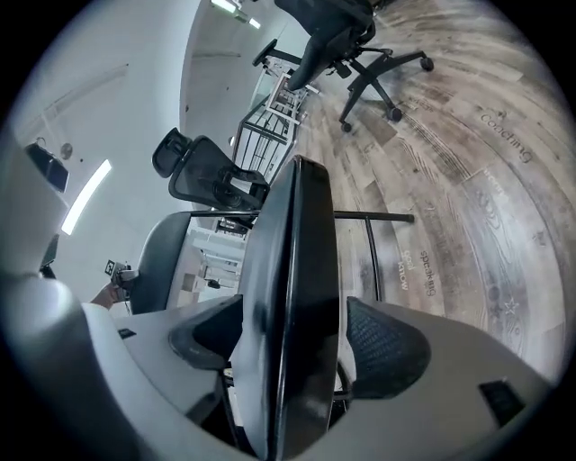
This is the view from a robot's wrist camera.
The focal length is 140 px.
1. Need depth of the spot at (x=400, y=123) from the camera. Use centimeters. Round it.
41 cm
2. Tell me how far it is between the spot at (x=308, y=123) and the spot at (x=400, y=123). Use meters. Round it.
1.73 m
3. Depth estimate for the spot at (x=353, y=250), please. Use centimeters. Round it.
55 cm
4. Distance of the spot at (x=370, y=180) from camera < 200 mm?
nope
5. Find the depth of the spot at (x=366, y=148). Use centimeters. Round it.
59 cm
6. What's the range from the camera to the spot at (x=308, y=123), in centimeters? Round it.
172 cm
